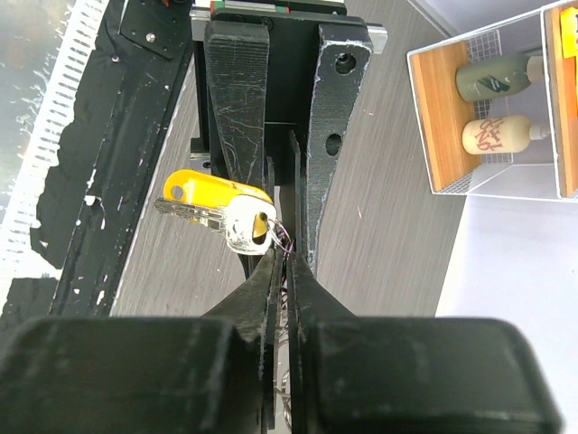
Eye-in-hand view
Prompt: the depth at the surface at (349, 143), in cm?
Response: Relative to the camera, the surface at (349, 143) sits at a depth of 64.2cm.

Prompt: Say the depth of the surface at (559, 190). Answer in cm.
Response: The surface at (559, 190) appears at a camera distance of 57.8cm.

Prompt: distance camera the surface at (391, 175)
Answer in cm.
Response: Along the camera's viewing axis, the surface at (391, 175) is 70.7cm out.

Prompt: how far away is the surface at (524, 294) from the camera in this shot
Answer in cm.
Response: The distance between the lens and the surface at (524, 294) is 71.6cm.

Prompt: Report the point-to-point distance between the surface at (149, 110) and the surface at (559, 190). Answer in cm.
Response: The actual distance between the surface at (149, 110) and the surface at (559, 190) is close to 64.6cm.

Prompt: What's the camera depth reading for the surface at (79, 130), in cm?
Response: The picture puts the surface at (79, 130) at a depth of 41.6cm.

